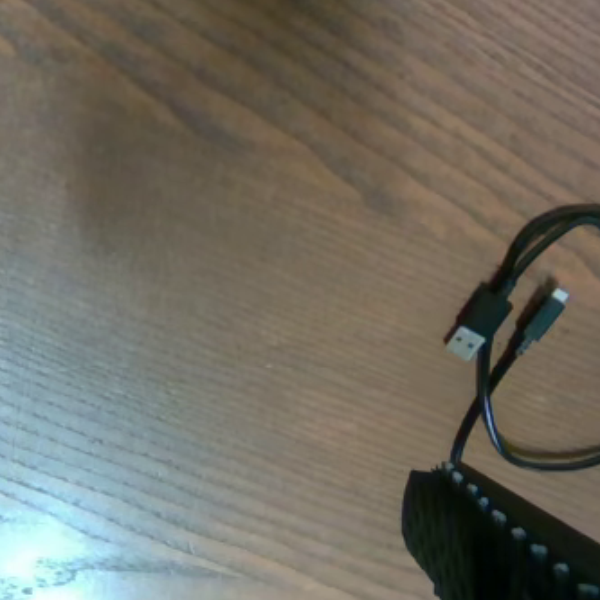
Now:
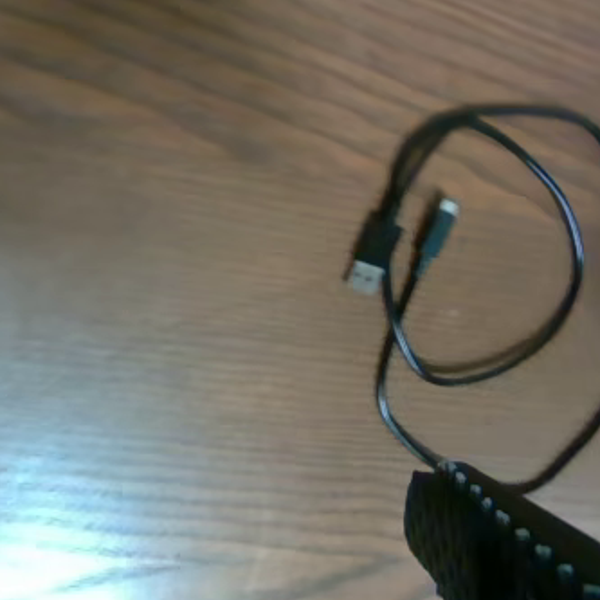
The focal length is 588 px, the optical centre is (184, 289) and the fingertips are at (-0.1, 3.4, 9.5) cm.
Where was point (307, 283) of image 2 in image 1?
[409, 336]
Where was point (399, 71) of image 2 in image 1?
[538, 159]
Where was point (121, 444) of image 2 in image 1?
[208, 444]
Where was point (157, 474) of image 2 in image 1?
[232, 482]
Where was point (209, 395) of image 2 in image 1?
[298, 419]
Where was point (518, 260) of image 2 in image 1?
out of view
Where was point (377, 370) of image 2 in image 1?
[457, 435]
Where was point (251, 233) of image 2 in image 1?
[369, 277]
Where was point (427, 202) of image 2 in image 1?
[538, 287]
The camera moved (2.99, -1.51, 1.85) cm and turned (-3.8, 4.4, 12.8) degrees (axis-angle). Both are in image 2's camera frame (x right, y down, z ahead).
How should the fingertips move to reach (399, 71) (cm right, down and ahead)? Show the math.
Same point in image 1: (538, 159)
Lens distortion: small
With the camera's turn undone = (538, 159) rotated by (3.8, -4.4, -12.8) degrees = (446, 54)
Parallax in x = 446 − 399 = 47 px
Pixels from centre = 446 − 184 = 262 px
Depth = (focal length × move right − pixels from centre × move ahead) ÷ parallax = (588 × 2.99 − 262 × 1.85) ÷ 47 = (1758.12 − 484.7) ÷ 47 = 1273.42 ÷ 47 = 27.1 cm
Right of the camera = (x − centre x) × depth ÷ focal length = (399 − 184) × 27.1 ÷ 588 = 9.9 cm
Down from the camera = (y − centre y) × depth ÷ focal length = (71 − 289) × 27.1 ÷ 588 = -10.0 cm
From the fingertips = (right, down, depth) − fingertips = (9.9, -10.0, 27.1) − (-0.1, 3.4, 9.5) = (10.0, -13.4, 17.6) cm
Would the fingertips close on that exact spot? no
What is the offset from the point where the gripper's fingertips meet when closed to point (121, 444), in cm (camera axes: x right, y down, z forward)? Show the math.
Same point in image 1: (208, 444)
Lens distortion: small
With the camera's turn undone = (208, 444) rotated by (3.8, -4.4, -12.8) degrees = (192, 399)
Parallax in x = 192 − 121 = 71 px
Pixels from centre = 192 − 184 = 8 px
Depth = (focal length × move right − pixels from centre × move ahead) ÷ parallax = (588 × 2.99 − 8 × 1.85) ÷ 71 = (1758.12 − 14.8) ÷ 71 = 1743.32 ÷ 71 = 24.6 cm
Right of the camera = (x − centre x) × depth ÷ focal length = (121 − 184) × 24.6 ÷ 588 = -2.6 cm
Down from the camera = (y − centre y) × depth ÷ focal length = (444 − 289) × 24.6 ÷ 588 = 6.5 cm
From the fingertips = (right, down, depth) − fingertips = (-2.6, 6.5, 24.6) − (-0.1, 3.4, 9.5) = (-2.5, 3.1, 15.1) cm
Would the fingertips close on that exact spot? no
